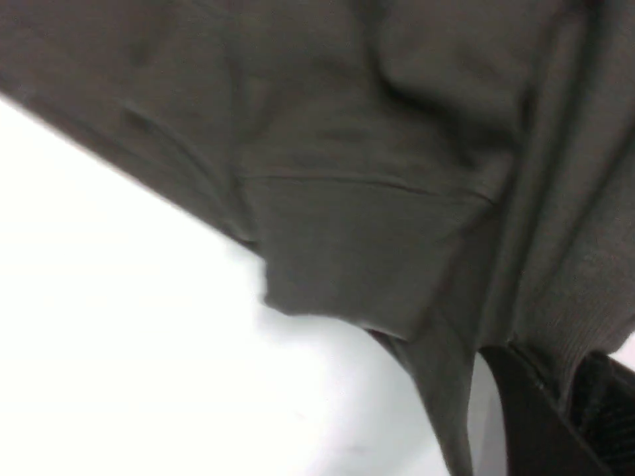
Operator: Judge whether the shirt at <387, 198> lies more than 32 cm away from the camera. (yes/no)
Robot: no
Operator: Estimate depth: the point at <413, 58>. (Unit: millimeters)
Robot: Roughly 212 mm from the viewpoint.
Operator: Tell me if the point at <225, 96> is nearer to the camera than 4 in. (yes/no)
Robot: no
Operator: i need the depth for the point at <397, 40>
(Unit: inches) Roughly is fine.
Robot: 8 in.
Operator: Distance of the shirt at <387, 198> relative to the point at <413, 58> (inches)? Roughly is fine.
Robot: ~2 in
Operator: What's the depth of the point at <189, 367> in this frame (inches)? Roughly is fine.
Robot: It's 11 in away.
